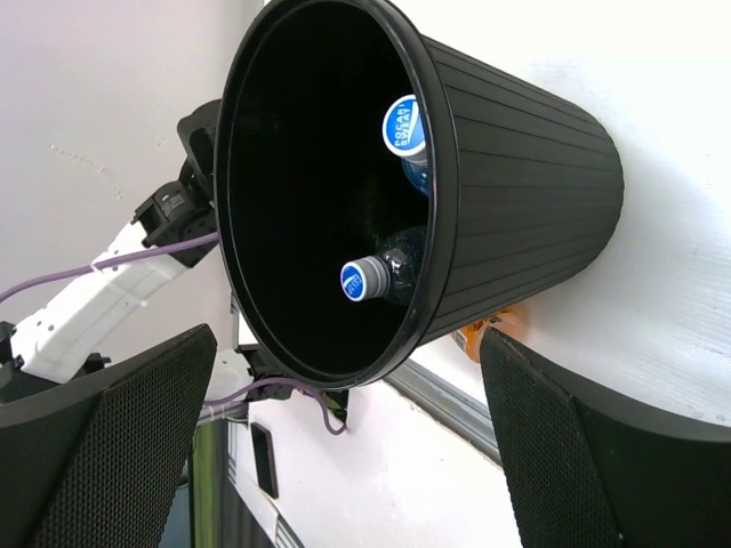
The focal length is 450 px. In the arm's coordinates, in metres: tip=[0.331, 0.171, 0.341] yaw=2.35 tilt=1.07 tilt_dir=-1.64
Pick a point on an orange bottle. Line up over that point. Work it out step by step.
Orange bottle: pixel (506, 320)
Where the gripper would land: (670, 259)
Gap right in the image ≈ -0.130 m
Gap up in the image ≈ -0.074 m
Image right, in the arm's axes = (cos(yaw), sin(yaw)) = (cos(2.35), sin(2.35)) = (-0.703, 0.711)
Image up, in the arm's axes = (-sin(yaw), cos(yaw)) = (-0.711, -0.703)
Move = gap right × image right + gap up × image up = -0.130 × (-0.703, 0.711) + (-0.074) × (-0.711, -0.703) = (0.144, -0.040) m
Target = tip + move = (0.331, 0.171) + (0.144, -0.040) = (0.475, 0.131) m
Distance to move = √(0.144² + (-0.040)²) = 0.149 m
Lined up to begin with (within 0.02 m)? 0.149 ≥ 0.02, so no
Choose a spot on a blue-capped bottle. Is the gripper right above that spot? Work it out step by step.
Blue-capped bottle: pixel (386, 274)
Where the gripper would land: (670, 259)
Gap right in the image ≈ -0.120 m
Gap up in the image ≈ -0.009 m
Image right, in the arm's axes = (cos(yaw), sin(yaw)) = (cos(2.35), sin(2.35)) = (-0.703, 0.711)
Image up, in the arm's axes = (-sin(yaw), cos(yaw)) = (-0.711, -0.703)
Move = gap right × image right + gap up × image up = -0.120 × (-0.703, 0.711) + (-0.009) × (-0.711, -0.703) = (0.091, -0.079) m
Target = tip + move = (0.331, 0.171) + (0.091, -0.079) = (0.422, 0.092) m
Distance to move = √(0.091² + (-0.079)²) = 0.121 m
Lined up (within 0.02 m)? 0.121 ≥ 0.02, so no
